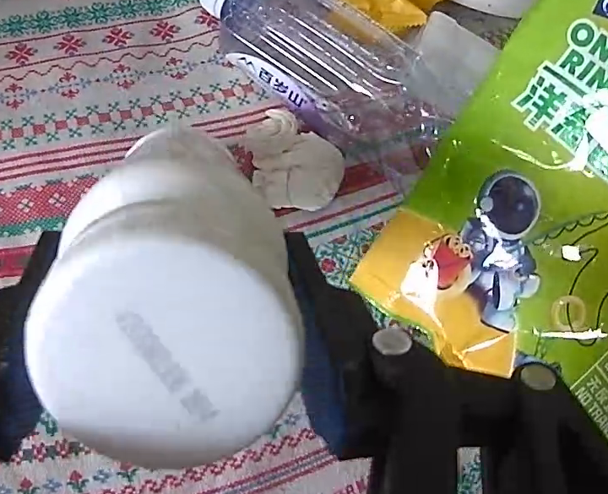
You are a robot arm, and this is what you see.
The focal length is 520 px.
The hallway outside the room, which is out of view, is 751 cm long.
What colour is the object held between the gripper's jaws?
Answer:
The object held in the gripper is white.
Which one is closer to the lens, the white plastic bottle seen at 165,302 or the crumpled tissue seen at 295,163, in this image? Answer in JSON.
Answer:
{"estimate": "white plastic bottle"}
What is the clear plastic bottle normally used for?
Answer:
Holding drinking water.
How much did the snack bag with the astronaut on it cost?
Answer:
Can't tell from the photo.
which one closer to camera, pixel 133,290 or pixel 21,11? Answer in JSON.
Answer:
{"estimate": "pixel 133,290"}
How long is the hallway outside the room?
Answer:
751 cm.
